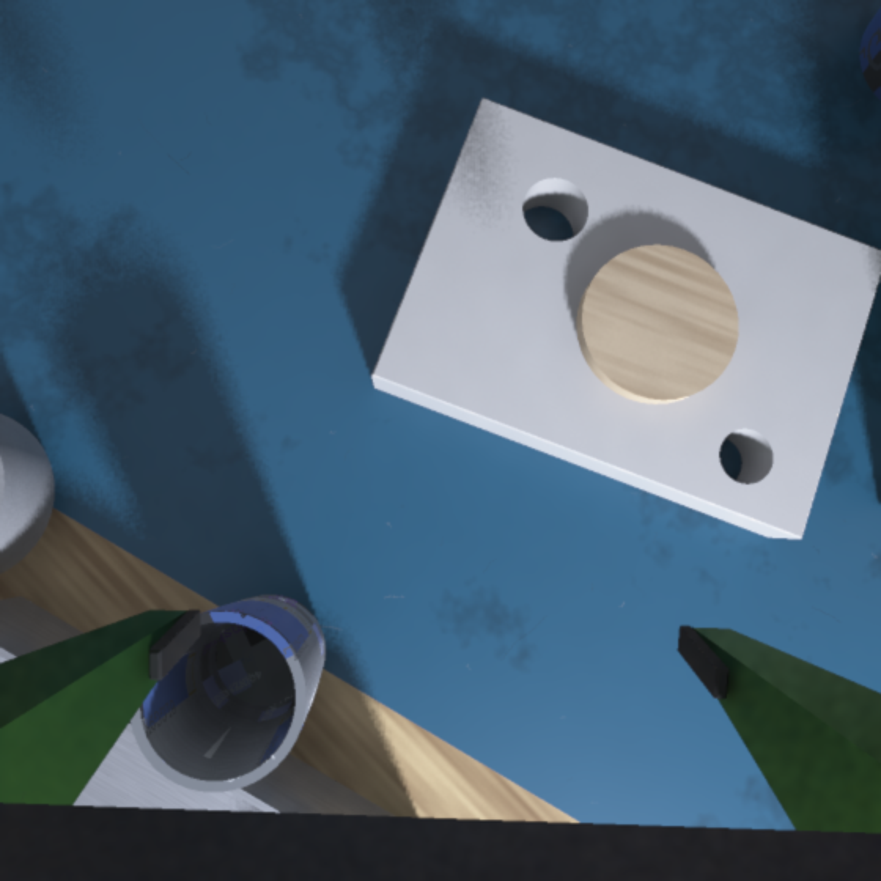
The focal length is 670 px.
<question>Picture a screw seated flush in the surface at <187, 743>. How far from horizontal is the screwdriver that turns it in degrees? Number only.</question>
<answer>2</answer>
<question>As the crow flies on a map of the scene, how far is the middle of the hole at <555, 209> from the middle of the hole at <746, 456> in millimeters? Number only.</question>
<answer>92</answer>
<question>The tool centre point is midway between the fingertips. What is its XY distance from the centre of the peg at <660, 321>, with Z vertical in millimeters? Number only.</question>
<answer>102</answer>
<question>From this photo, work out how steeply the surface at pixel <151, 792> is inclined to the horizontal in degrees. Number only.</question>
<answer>0</answer>
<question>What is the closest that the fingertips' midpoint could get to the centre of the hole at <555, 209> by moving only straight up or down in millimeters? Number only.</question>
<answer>120</answer>
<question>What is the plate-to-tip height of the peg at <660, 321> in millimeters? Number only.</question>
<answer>6</answer>
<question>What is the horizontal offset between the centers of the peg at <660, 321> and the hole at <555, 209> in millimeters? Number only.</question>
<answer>46</answer>
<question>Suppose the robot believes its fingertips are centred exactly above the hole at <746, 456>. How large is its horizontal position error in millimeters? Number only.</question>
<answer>101</answer>
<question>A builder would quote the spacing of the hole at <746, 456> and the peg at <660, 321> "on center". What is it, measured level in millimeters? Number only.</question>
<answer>46</answer>
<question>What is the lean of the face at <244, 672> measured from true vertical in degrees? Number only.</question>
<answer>90</answer>
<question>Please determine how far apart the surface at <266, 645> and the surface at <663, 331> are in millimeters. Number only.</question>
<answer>147</answer>
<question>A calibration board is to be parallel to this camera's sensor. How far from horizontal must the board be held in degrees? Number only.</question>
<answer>7</answer>
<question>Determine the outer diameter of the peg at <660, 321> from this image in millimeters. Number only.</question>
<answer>46</answer>
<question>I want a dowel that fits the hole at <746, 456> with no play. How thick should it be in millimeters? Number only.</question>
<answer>16</answer>
